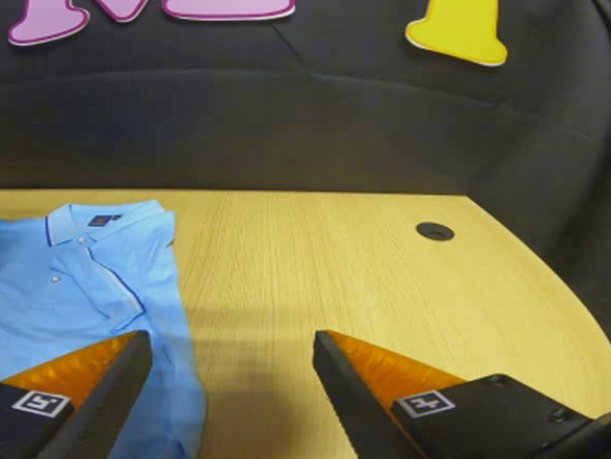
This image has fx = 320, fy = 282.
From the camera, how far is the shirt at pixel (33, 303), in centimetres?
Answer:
approximately 21.9 centimetres
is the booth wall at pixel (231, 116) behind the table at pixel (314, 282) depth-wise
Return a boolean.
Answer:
true
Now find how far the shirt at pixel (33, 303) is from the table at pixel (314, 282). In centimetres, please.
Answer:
approximately 29.9 centimetres
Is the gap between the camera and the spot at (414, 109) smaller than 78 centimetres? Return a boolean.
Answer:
true
